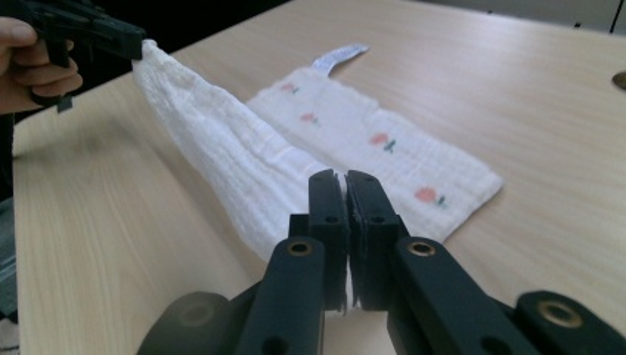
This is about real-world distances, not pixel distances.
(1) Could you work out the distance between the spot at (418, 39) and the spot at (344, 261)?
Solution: about 42.3 cm
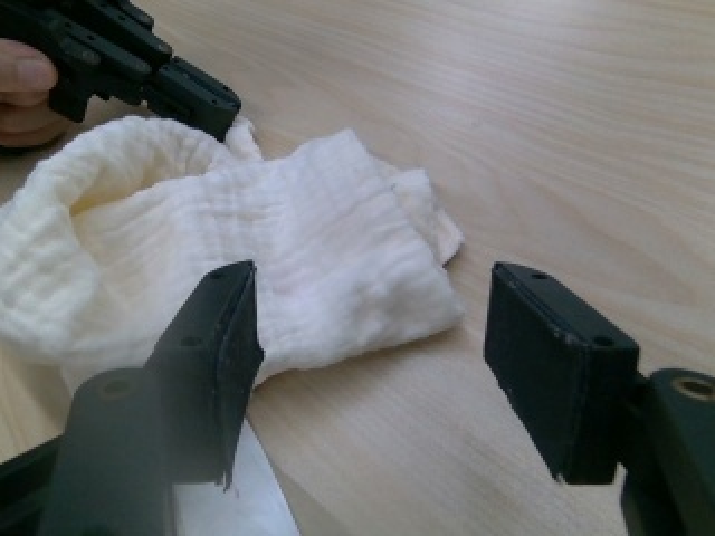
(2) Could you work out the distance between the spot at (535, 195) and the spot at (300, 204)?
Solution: about 9.4 cm
